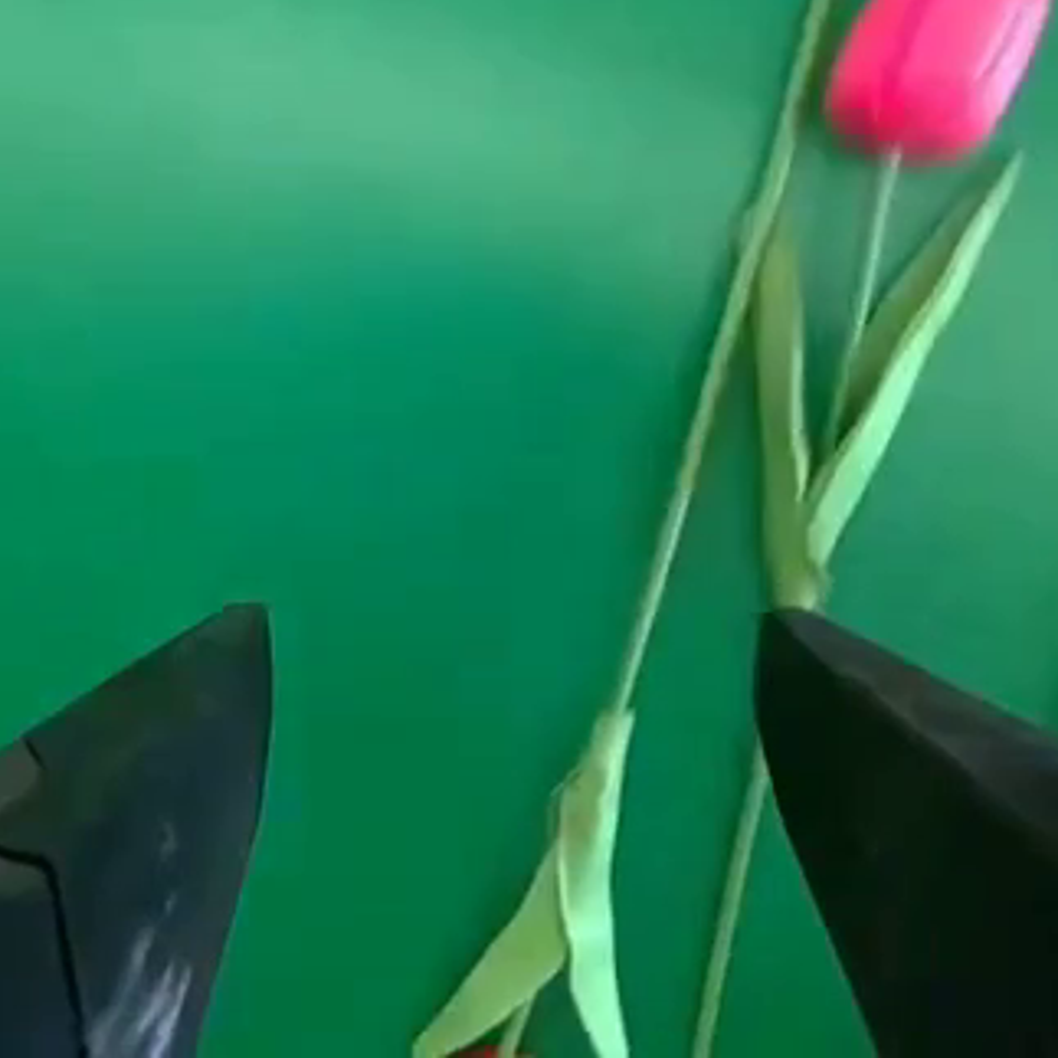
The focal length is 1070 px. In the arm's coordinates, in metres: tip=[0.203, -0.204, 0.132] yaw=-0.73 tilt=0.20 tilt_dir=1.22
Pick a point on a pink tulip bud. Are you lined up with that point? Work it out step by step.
Pink tulip bud: pixel (954, 24)
Going straight down, the gripper lands at: (510, 454)
Gap right in the picture ≈ 0.081 m
Gap up in the picture ≈ 0.087 m
Picture right, in the arm's axes = (cos(yaw), sin(yaw)) = (cos(-0.73), sin(-0.73)) = (0.745, -0.667)
Picture up, in the arm's axes = (-sin(yaw), cos(yaw)) = (0.667, 0.745)
Move = gap right * picture right + gap up * picture up = 0.081 * (0.745, -0.667) + 0.087 * (0.667, 0.745) = (0.118, 0.011) m
New position = tip + move = (0.203, -0.204) + (0.118, 0.011) = (0.321, -0.193) m
Length of the move = sqrt(0.118^2 + 0.011^2) = 0.119 m
Lined up (within 0.02 m)? 0.119 >= 0.02, so no
